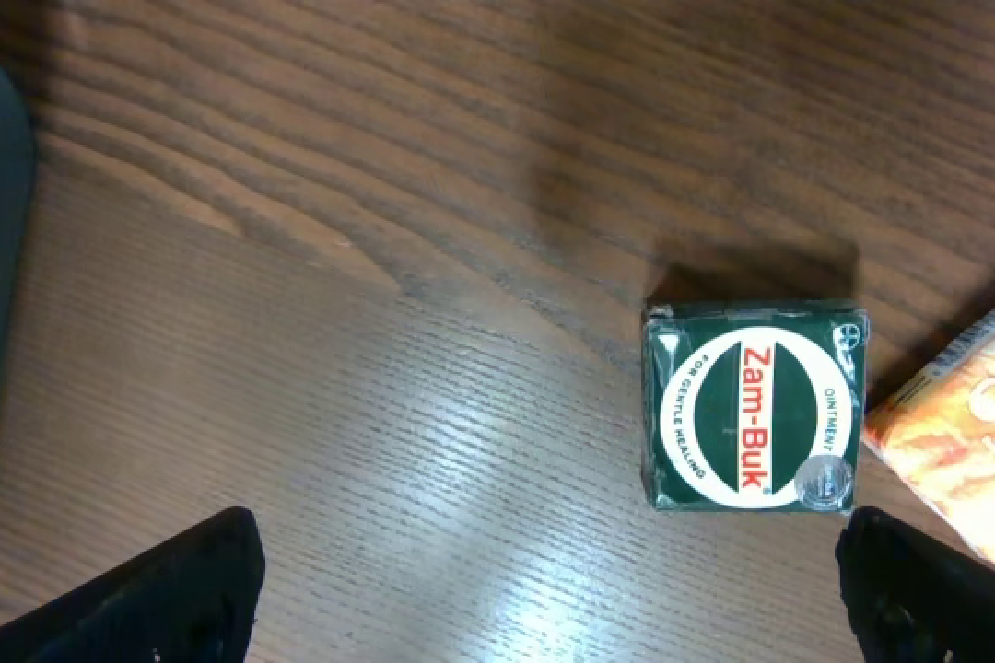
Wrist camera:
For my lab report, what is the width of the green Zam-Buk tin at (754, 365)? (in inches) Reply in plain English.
Somewhere near 2.4 inches.

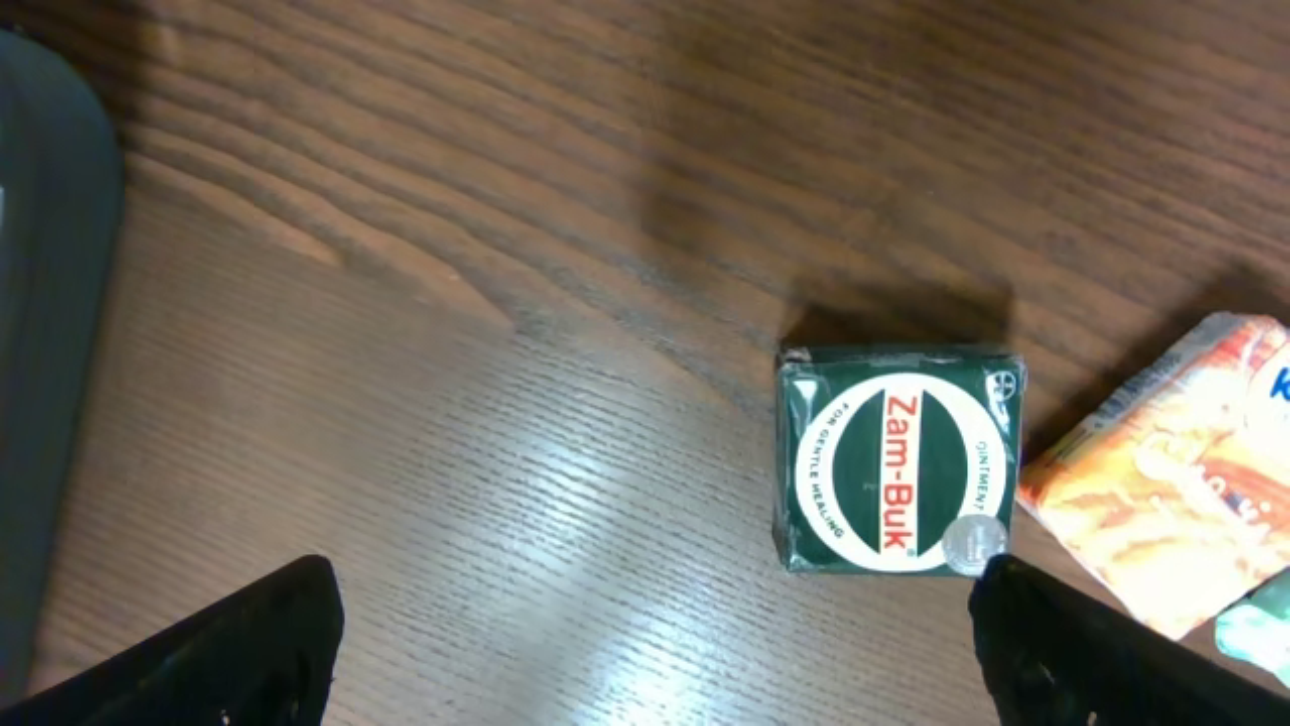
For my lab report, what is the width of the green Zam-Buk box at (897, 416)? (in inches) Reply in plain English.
Somewhere near 2.4 inches.

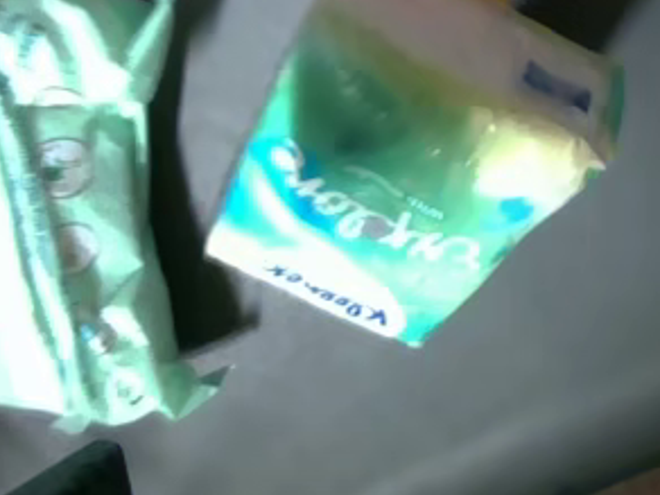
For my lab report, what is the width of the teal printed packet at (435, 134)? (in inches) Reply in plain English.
Somewhere near 1.7 inches.

